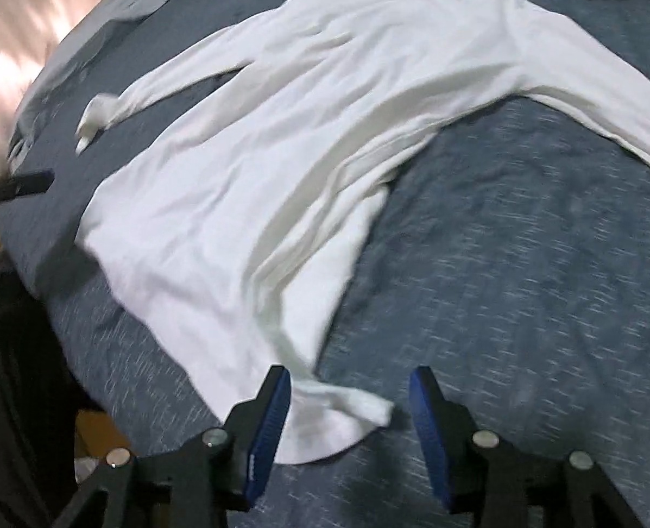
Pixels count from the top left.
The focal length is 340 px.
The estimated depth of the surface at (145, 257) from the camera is 26 cm.
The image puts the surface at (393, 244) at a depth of 22 cm.
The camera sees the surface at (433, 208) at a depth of 22 cm.
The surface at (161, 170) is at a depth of 33 cm.
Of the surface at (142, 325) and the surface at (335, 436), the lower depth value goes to the surface at (335, 436).
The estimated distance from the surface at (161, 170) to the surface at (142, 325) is 18 cm.
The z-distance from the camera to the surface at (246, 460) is 7 cm.
